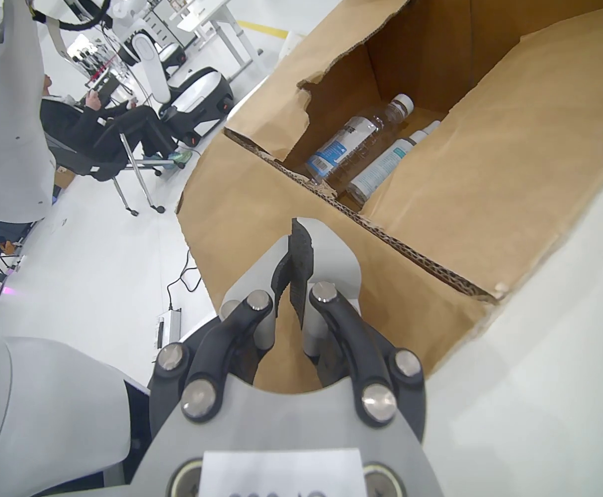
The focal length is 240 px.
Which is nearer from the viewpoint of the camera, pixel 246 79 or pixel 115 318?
pixel 115 318

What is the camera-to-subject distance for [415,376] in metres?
0.065

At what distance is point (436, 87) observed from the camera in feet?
0.951

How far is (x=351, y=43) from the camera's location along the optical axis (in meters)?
0.198

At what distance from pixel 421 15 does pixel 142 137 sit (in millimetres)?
2110

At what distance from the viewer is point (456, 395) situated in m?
0.203

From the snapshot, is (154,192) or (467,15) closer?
(467,15)

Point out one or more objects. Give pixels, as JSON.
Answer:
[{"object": "clear bottle", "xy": [355, 134]}]

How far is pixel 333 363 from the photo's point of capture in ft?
0.266

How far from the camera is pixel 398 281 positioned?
126mm

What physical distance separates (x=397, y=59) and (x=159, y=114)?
2300 millimetres

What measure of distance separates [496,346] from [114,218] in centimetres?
299.1

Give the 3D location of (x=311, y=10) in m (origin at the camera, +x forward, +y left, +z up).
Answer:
(2.093, -0.097, 2.317)

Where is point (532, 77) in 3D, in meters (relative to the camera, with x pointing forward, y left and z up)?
(0.144, -0.159, 0.117)

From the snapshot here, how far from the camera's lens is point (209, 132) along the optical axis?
6.680 feet

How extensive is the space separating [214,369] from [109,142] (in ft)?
6.905

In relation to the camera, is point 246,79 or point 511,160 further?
point 246,79

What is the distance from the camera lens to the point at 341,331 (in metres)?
0.074
